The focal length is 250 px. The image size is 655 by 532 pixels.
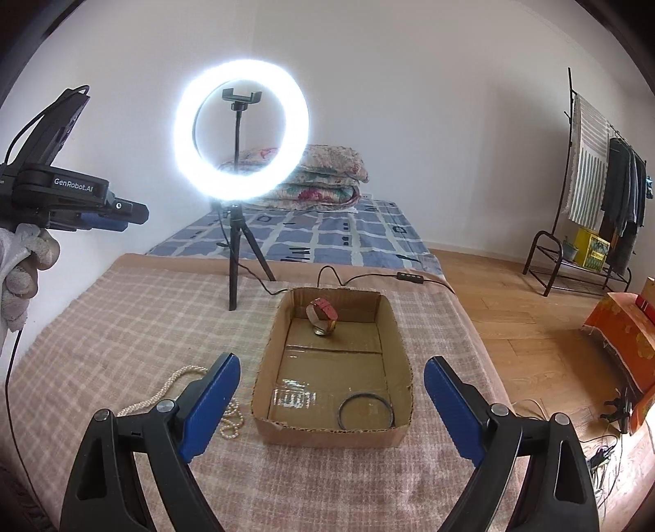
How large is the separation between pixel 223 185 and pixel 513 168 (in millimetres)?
1884

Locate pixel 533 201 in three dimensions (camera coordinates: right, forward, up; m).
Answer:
(1.571, 1.395, 0.643)

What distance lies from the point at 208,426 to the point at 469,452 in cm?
9.0

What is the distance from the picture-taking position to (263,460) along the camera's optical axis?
0.740 ft

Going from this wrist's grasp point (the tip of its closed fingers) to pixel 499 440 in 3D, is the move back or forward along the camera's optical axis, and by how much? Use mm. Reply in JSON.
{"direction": "back", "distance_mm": 78}

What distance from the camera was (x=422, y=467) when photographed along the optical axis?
21.9 centimetres

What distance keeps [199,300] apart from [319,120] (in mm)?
1395

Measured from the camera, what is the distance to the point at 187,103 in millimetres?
308

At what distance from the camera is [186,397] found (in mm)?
72

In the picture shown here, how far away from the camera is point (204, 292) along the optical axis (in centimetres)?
50.2

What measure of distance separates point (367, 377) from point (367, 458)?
4.92 inches

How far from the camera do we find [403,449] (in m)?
0.24

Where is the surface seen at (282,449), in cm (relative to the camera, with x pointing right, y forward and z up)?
(-5.4, 24.1, -18.8)

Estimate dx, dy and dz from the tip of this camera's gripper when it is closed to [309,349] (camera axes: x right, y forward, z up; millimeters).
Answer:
(-32, 252, -63)

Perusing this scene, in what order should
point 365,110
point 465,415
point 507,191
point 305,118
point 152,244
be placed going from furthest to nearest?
1. point 507,191
2. point 365,110
3. point 152,244
4. point 305,118
5. point 465,415

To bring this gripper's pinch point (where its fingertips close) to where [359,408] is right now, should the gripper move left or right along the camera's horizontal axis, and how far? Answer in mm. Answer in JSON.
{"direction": "right", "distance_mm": 36}

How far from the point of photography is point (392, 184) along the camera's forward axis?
1527mm

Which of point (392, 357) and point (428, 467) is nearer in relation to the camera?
point (428, 467)

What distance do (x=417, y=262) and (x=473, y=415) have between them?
2.319 ft

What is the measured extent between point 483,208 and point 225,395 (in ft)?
6.29

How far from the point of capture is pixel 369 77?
116.9 centimetres

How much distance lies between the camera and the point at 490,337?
0.90 meters

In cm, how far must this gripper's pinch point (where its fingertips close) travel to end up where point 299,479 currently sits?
19.3

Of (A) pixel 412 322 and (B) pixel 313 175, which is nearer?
(A) pixel 412 322

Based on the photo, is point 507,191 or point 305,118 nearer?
point 305,118

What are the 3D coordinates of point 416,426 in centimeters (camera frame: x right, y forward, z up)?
(11.0, 27.0, -18.0)

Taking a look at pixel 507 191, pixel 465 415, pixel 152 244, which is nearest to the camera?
pixel 465 415
